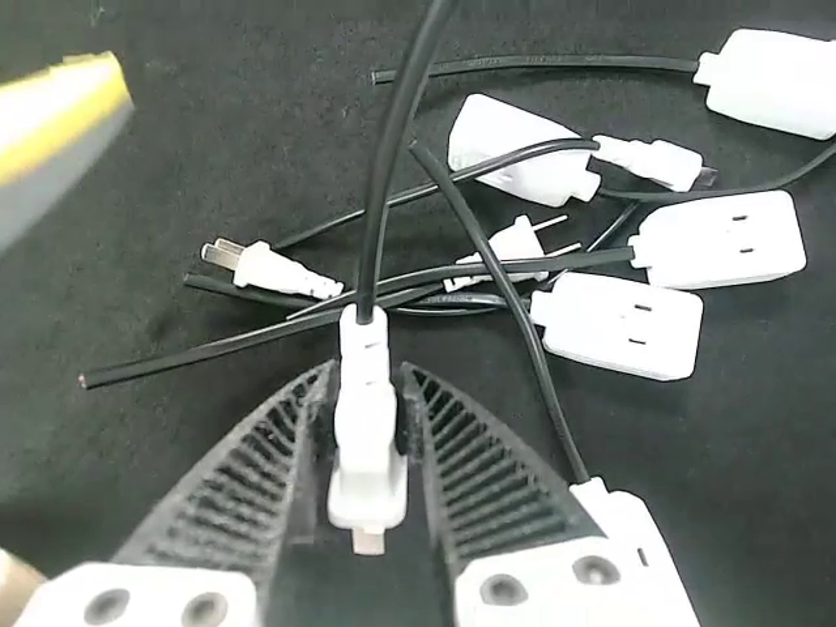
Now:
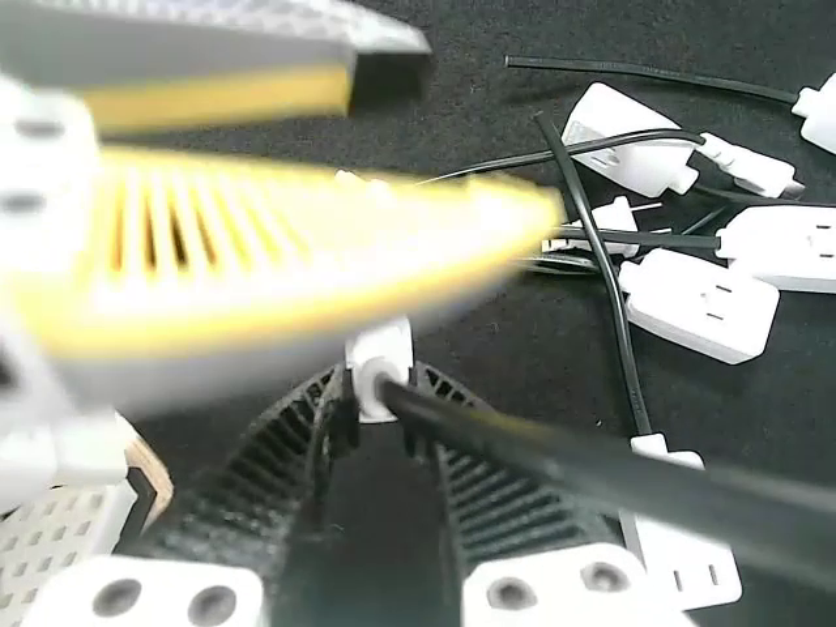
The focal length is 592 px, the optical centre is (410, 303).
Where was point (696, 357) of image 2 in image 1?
[625, 377]
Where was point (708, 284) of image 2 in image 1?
[626, 304]
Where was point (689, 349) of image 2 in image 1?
[616, 371]
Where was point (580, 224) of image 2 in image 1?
[480, 257]
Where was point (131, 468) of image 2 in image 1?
hidden
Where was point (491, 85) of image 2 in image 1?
[365, 103]
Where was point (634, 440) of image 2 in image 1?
[572, 488]
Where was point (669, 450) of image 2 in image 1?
[609, 490]
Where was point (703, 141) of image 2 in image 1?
[597, 146]
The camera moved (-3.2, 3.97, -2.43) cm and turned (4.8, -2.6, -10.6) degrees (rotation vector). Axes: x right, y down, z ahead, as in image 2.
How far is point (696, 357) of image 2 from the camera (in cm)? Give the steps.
Match in image 1: (625, 377)
Lens distortion: small
Without the rotation = (625, 377) rotated by (-4.8, 2.6, 10.6) degrees = (637, 472)
Disparity in y = 472 - 357 = 115 px
Pixels from centre = 472 - 303 = 169 px
Depth = (focal length * move down - pixels from centre * move ahead) / disparity = (592 * 3.97 - 169 * (-2.43)) / 115 = (2350.24 - (-410.67)) / 115 = 2760.91 / 115 = 24.0 cm
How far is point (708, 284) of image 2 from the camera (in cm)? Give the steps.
Match in image 1: (626, 304)
Lens distortion: small
Without the rotation = (626, 304) rotated by (-4.8, 2.6, 10.6) degrees = (650, 397)
Disparity in y = 397 - 284 = 113 px
Pixels from centre = 397 - 303 = 94 px
Depth = (focal length * move down - pixels from centre * move ahead) / disparity = (592 * 3.97 - 94 * (-2.43)) / 113 = (2350.24 - (-228.42)) / 113 = 2578.66 / 113 = 22.8 cm
